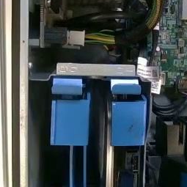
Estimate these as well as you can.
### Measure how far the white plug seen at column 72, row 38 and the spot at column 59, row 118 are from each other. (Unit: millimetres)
The real-world distance between the white plug seen at column 72, row 38 and the spot at column 59, row 118 is approximately 69 millimetres.

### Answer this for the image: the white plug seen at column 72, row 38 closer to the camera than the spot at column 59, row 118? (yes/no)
No.

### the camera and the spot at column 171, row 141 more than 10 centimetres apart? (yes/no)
Yes.

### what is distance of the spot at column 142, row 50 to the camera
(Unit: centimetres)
The camera is separated from the spot at column 142, row 50 by 24.4 centimetres.

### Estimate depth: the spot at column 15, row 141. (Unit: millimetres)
From the lens, the spot at column 15, row 141 is about 152 millimetres away.

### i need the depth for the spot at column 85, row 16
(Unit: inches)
Looking through the camera, the spot at column 85, row 16 is about 8.2 inches away.

